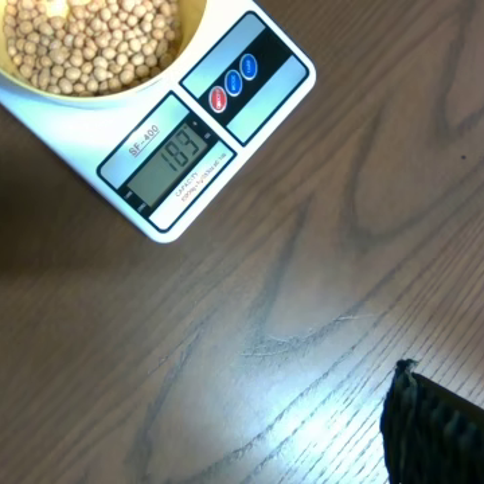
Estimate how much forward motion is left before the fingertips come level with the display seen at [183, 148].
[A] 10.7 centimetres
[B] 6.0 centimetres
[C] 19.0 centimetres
C
